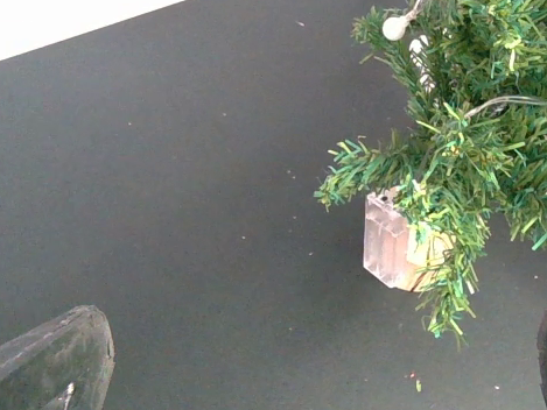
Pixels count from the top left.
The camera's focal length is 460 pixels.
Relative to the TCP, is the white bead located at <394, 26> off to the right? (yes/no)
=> yes
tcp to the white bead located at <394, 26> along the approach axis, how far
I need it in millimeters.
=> 249 mm
